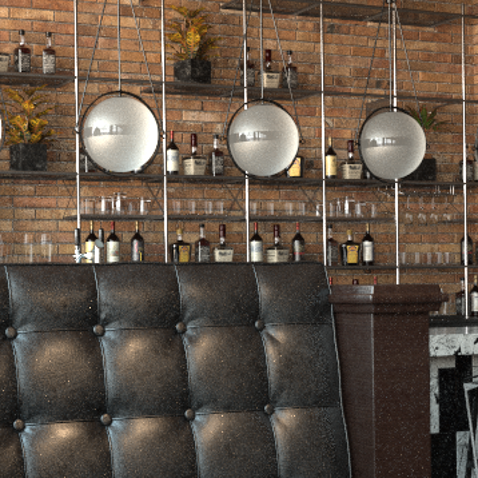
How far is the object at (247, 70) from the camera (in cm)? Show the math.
Edges: (243, 46), (247, 95)
Actual size: about 31.6 cm
Apparent size = sqrt((247 - 243)^2 + (95 - 46)^2) = 49 px
Focal length: about 1180 px
Depth = focal length * actual size / apparent size = 1180 * 31.6 / 49 = 761.0 cm
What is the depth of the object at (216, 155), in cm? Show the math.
Edges: (216, 133), (216, 177)
Actual size: about 27.7 cm
Apparent size = 177 - 133 = 44 px
Depth = focal length * actual size / apparent size = 1180 * 27.7 / 44 = 742.9 cm
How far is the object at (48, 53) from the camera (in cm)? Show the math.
Edges: (49, 31), (49, 75)
Actual size: about 26.7 cm
Apparent size = 75 - 31 = 44 px
Depth = focal length * actual size / apparent size = 1180 * 26.7 / 44 = 716.0 cm
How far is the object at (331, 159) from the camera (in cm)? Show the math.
Edges: (330, 138), (332, 179)
Actual size: about 27.0 cm
Apparent size = sqrt((332 - 330)^2 + (179 - 138)^2) = 41 px
Depth = focal length * actual size / apparent size = 1180 * 27.0 / 41 = 777.1 cm
